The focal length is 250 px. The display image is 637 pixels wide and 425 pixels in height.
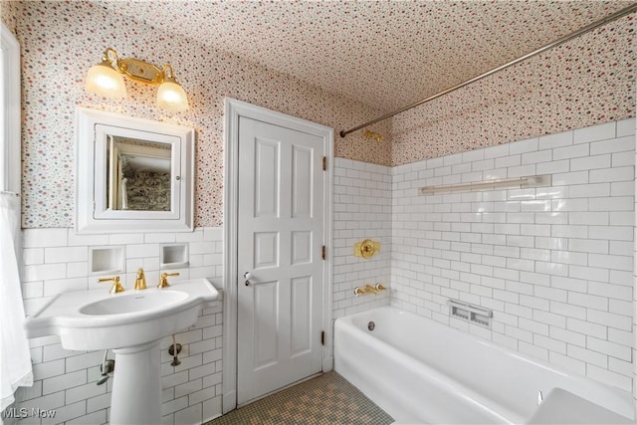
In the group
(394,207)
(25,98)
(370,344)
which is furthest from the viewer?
(394,207)

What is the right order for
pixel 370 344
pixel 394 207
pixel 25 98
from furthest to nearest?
1. pixel 394 207
2. pixel 370 344
3. pixel 25 98

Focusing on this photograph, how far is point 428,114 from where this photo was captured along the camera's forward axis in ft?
7.60

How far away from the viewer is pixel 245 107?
1.80 meters

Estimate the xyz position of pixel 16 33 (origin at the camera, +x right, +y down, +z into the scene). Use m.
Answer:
(-1.45, -0.86, 1.21)

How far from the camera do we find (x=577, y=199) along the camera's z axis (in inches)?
59.2

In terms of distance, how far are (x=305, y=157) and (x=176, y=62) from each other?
105 cm

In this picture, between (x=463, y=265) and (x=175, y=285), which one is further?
(x=463, y=265)

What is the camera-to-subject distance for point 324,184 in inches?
86.0

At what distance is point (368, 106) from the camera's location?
2.48m

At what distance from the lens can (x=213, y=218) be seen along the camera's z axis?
5.59 feet

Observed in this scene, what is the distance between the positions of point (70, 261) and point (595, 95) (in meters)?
3.05

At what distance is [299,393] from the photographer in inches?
75.7

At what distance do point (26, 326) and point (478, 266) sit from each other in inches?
101

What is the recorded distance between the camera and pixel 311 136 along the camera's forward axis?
212 cm

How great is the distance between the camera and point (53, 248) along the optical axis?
128cm

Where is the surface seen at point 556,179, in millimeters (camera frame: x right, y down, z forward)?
(1502, -207, 1585)

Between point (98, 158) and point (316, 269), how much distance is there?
5.31 feet

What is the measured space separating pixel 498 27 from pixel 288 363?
2665 mm

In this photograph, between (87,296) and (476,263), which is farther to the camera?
(476,263)

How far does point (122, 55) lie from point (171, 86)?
339 millimetres

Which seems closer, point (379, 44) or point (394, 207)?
point (379, 44)

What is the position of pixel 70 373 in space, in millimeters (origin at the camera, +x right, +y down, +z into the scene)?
(-1297, 842, 1314)
